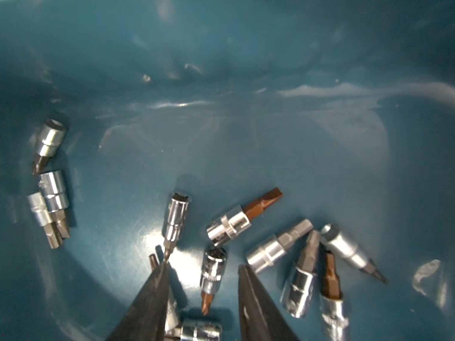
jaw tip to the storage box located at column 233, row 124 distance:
6.9 cm
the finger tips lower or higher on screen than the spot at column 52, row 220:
lower
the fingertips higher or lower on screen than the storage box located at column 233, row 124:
lower
